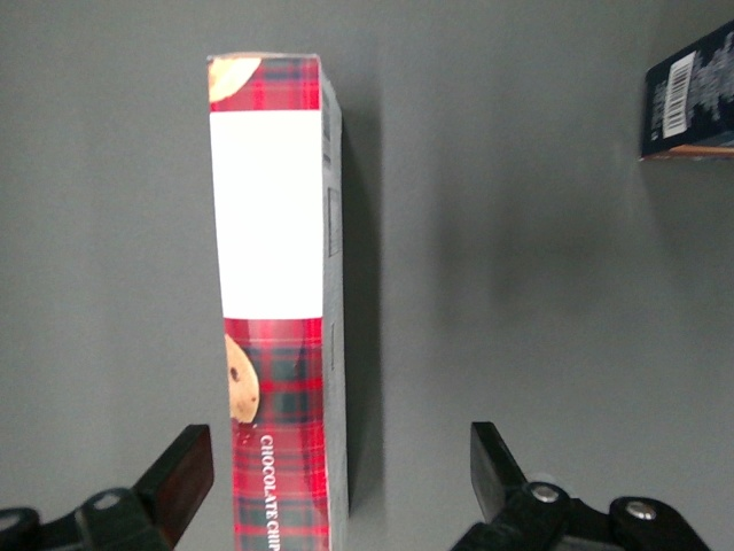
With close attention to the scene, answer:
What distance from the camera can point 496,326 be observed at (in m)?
0.246

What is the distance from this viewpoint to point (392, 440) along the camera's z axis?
0.260m

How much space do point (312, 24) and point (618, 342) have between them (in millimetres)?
236

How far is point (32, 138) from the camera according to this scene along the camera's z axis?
0.797 ft

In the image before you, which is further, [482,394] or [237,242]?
[482,394]

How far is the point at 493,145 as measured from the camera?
9.12 inches

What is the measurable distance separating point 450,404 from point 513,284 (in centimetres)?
7.7

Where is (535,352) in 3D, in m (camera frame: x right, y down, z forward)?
(0.092, 0.040, 0.248)

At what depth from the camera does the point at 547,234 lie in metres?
0.237

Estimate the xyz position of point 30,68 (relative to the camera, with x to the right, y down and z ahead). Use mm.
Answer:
(-182, -114, 237)

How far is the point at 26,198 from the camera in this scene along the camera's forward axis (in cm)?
24.8

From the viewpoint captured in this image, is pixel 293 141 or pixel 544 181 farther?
pixel 544 181

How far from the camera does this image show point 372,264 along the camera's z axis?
245 mm

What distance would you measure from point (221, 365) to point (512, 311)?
168 mm

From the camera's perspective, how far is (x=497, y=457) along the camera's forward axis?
120mm

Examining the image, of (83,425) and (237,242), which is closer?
(237,242)

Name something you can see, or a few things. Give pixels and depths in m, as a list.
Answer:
- red cookie box (275, 321): 0.163 m

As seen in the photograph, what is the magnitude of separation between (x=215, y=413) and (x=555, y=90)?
0.850 feet
